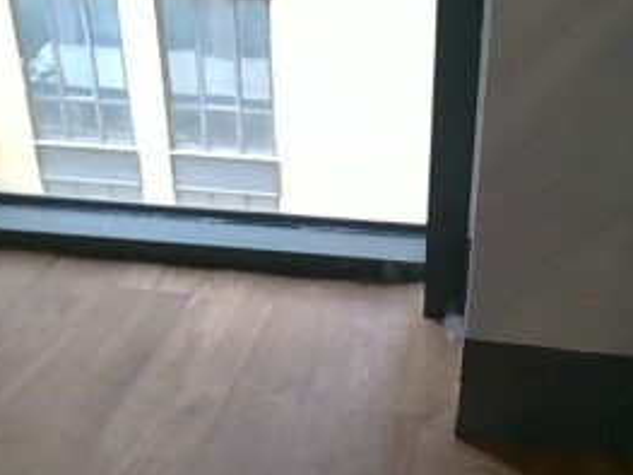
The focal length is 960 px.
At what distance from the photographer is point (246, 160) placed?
149.9 centimetres

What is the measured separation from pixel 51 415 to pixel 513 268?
49.6 cm

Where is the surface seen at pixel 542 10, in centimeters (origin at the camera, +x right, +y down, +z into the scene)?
(17.1, -16.8, 73.7)

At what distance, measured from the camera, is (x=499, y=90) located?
779mm

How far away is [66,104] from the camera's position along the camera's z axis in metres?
1.519

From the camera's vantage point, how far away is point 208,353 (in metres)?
1.105

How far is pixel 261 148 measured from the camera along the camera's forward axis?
1.486 m

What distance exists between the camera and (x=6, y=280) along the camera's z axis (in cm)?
128.7

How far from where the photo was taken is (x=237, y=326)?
3.820ft

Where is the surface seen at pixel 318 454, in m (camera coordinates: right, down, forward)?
(0.002, 0.209, 0.916)

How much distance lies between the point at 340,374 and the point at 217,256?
1.158 feet

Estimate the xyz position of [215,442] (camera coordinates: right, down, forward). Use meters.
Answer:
(-0.099, 0.202, 0.940)

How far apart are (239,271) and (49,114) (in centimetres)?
44.0

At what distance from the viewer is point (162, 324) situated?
116.9cm

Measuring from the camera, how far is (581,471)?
2.872 ft
